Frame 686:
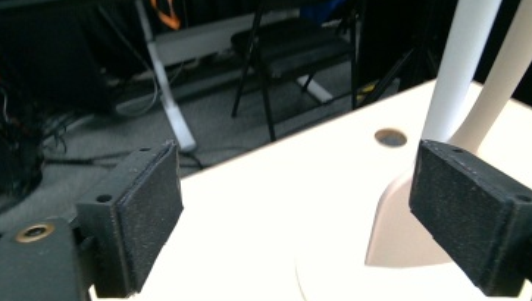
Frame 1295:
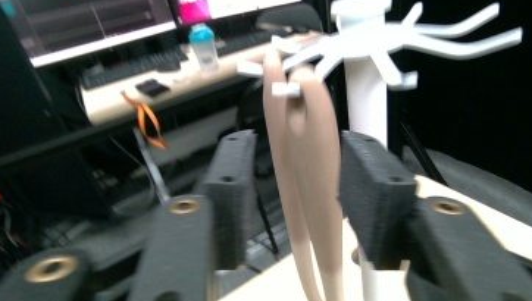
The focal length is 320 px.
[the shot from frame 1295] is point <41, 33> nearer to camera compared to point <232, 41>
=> yes
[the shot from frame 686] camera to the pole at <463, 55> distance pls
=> around 0.174 m
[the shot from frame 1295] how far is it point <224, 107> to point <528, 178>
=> around 1.424 m
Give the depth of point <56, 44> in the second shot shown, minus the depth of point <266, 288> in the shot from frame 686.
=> 0.939 m
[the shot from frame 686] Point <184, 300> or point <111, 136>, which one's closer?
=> point <184, 300>
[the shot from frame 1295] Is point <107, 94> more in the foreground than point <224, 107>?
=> yes
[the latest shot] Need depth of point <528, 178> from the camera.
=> around 1.181 m
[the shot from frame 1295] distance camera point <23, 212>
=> around 1.685 m
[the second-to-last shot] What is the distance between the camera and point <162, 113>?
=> around 1.733 m
